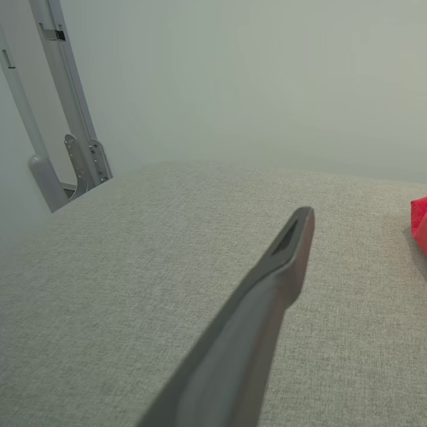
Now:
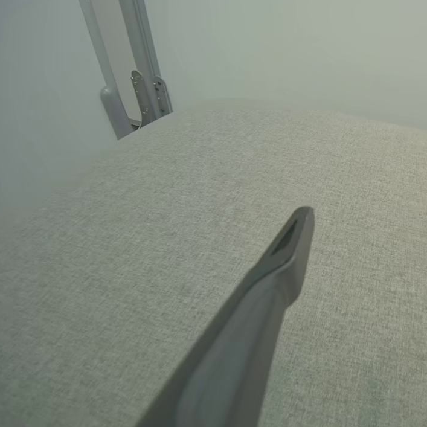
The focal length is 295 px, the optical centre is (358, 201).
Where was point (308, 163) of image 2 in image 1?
[244, 228]
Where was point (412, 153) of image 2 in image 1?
[350, 205]
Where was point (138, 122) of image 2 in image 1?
[73, 186]
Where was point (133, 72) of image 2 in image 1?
[67, 136]
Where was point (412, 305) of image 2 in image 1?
[348, 374]
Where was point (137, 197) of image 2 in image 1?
[54, 289]
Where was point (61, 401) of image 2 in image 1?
out of view
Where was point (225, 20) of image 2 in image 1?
[163, 81]
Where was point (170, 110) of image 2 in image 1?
[108, 172]
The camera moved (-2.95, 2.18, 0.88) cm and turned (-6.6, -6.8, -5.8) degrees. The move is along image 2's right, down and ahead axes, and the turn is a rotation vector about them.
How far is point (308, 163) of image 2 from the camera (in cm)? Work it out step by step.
Same point in image 1: (244, 228)
Lens distortion: small
With the camera's turn undone = (244, 228) rotated by (6.6, 6.8, 5.8) degrees = (282, 184)
Disparity in x = 282 - 308 = -26 px
Pixels from centre = 282 - 358 = -76 px
Depth = (focal length * move right - pixels from centre * move ahead) / disparity = (295 * (-2.95) - (-76) * 0.88) / (-26) = (-870.25 - (-66.88)) / (-26) = -803.37 / (-26) = 30.9 cm
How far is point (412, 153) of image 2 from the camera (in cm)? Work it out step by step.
Same point in image 1: (350, 205)
Lens distortion: small
With the camera's turn undone = (350, 205) rotated by (6.6, 6.8, 5.8) degrees = (386, 172)
Disparity in x = 386 - 412 = -26 px
Pixels from centre = 386 - 358 = 28 px
Depth = (focal length * move right - pixels from centre * move ahead) / disparity = (295 * (-2.95) - 28 * 0.88) / (-26) = (-870.25 - 24.64) / (-26) = -894.89 / (-26) = 34.4 cm
